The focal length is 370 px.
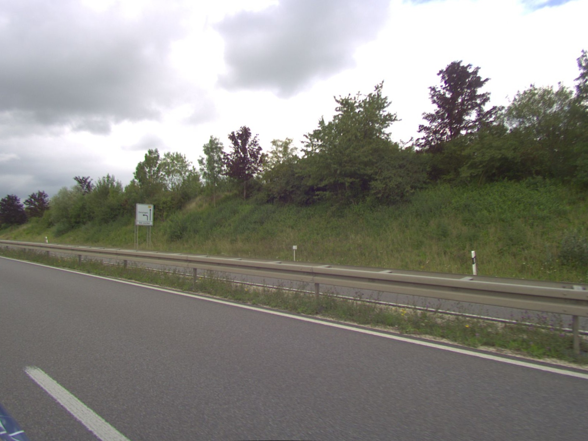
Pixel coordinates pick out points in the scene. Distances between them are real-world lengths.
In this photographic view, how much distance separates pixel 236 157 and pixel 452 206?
71.2 feet

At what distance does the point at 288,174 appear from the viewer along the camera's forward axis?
3065 centimetres

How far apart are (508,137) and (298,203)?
14761 mm

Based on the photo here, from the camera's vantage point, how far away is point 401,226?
74.0 feet

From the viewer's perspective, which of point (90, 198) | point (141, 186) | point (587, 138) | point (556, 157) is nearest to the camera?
point (587, 138)

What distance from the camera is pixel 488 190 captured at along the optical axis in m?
22.4

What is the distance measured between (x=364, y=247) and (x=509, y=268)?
7624 mm

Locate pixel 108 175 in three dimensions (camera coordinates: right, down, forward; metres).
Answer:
(-28.40, -6.62, 54.87)

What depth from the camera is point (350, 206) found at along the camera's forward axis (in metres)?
27.3

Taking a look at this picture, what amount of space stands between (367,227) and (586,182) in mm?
11737

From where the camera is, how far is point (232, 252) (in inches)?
1106

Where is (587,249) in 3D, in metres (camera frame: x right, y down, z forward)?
(11.61, 1.12, 15.09)

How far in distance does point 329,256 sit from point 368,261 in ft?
8.72

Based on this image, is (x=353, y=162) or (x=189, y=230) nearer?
(x=353, y=162)

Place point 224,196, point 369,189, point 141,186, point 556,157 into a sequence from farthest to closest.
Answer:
point 141,186, point 224,196, point 369,189, point 556,157

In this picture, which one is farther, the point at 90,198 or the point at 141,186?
the point at 90,198

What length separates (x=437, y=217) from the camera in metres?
22.0

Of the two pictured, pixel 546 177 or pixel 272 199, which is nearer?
pixel 546 177

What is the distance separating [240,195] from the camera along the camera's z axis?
41213 millimetres

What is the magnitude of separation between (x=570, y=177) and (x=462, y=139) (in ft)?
19.6

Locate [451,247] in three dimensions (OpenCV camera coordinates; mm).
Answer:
(8042, 1329, 19234)

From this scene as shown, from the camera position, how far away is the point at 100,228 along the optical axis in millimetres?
50285

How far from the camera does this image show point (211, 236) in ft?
106
